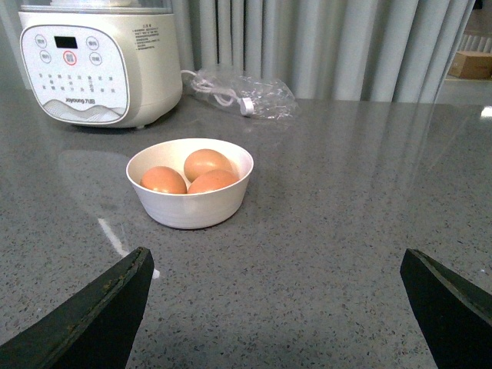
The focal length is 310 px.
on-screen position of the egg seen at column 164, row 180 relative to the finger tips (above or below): above
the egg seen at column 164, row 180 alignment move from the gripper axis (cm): 8 left / 6 down
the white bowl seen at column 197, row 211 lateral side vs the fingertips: left
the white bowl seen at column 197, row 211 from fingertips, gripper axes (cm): 5 left / 8 down / 14 forward
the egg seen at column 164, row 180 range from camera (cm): 28
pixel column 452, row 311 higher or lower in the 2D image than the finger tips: lower
